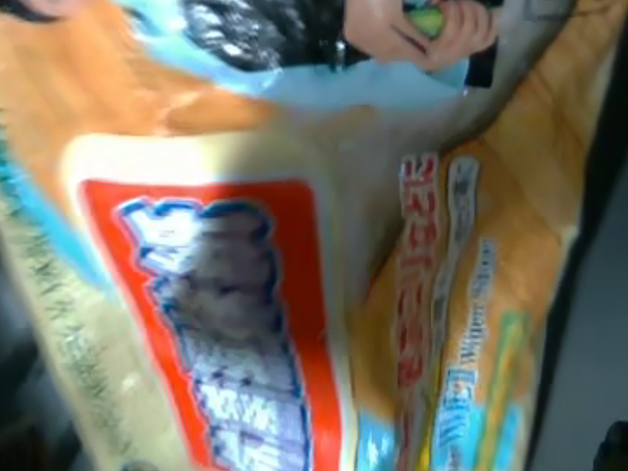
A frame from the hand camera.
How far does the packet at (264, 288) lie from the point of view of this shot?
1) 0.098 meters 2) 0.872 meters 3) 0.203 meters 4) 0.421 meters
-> 1
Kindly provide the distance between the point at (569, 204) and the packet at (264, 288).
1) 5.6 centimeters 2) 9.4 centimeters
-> 1
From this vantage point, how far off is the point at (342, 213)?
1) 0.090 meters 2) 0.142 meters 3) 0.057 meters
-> 1
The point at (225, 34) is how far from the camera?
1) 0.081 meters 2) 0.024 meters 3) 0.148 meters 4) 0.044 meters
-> 1
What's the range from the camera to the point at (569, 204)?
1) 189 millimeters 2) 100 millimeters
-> 2
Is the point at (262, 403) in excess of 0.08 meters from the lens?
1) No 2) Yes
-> 2
